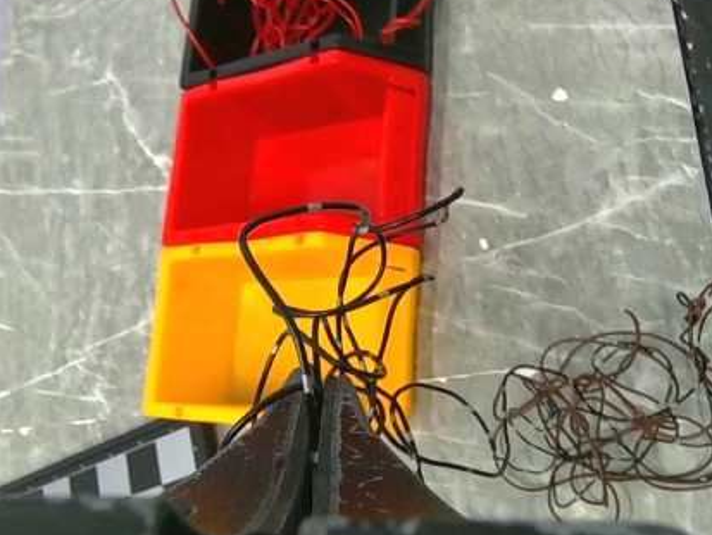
Is pixel [445, 149] more distant from the camera than 70 centimetres? Return a boolean.
False

How much is the distance from pixel [249, 490] to pixel [216, 271] in centimeters? No need to be exact. Number only.
43

Pixel [76, 327] or pixel [249, 490], which one's closer?
pixel [249, 490]

Quick sanity check: pixel [497, 199] more than 100 centimetres out from the camera? Return a boolean.
False

How far away from the viewer does pixel [216, 271] sit in centimeters? No need to be exact. Number only.
50

What's the z-distance of pixel [292, 87] from the camera in centimeters? No need to be exact. Number only.
48

